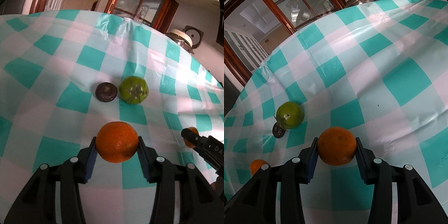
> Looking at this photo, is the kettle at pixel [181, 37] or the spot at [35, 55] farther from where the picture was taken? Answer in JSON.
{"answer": "kettle at pixel [181, 37]"}
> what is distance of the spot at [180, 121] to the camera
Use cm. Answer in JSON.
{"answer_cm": 24}
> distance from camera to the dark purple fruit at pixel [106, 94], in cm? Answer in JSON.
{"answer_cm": 19}
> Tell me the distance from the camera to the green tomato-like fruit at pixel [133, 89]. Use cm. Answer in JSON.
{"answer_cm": 19}
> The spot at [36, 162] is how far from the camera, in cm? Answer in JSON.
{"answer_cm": 9}
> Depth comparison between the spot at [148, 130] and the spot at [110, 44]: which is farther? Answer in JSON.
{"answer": "spot at [110, 44]"}
